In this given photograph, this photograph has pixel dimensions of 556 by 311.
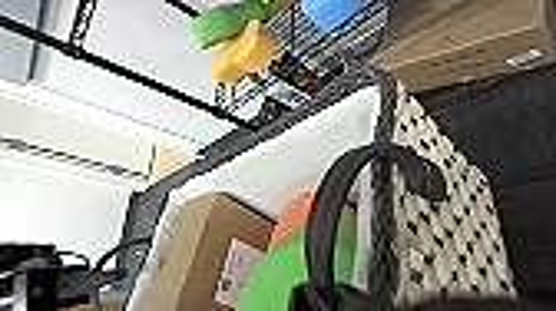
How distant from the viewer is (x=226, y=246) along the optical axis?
15.45 inches
